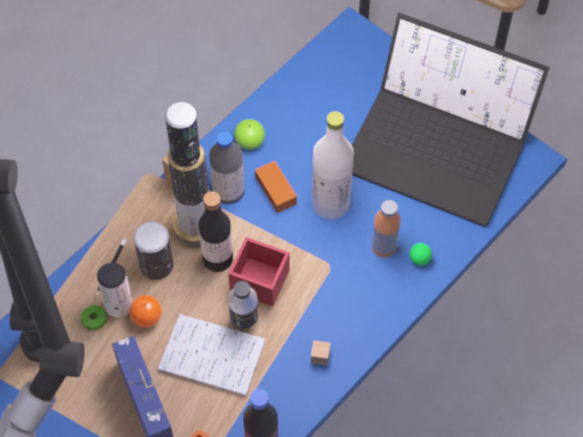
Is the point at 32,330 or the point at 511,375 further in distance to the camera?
the point at 511,375

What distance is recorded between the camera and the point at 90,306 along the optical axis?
98.67 inches

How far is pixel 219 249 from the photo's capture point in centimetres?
248.2

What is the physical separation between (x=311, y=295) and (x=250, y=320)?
0.462 ft

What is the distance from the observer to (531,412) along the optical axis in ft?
10.336

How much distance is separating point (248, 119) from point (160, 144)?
0.888 meters

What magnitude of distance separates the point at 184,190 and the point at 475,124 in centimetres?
66.0

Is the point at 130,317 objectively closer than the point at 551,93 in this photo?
Yes

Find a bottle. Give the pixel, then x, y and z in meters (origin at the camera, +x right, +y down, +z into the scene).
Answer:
(260, 416), at (-0.051, 0.333, 2.221)

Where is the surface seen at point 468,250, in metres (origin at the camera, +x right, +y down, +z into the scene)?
(0.346, 0.063, 2.584)

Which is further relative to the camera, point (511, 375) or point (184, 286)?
point (511, 375)

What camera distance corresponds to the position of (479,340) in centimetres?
324.2

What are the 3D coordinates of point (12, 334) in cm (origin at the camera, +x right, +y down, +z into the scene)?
(-52.7, 21.9, 249.5)

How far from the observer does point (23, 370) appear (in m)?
2.459

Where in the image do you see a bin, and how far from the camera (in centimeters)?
(260, 269), 255.9 centimeters

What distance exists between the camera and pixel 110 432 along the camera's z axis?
7.869ft

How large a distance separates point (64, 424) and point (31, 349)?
0.154 metres

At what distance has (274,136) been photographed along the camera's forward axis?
106.87 inches

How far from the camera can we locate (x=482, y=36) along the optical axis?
3.699 m
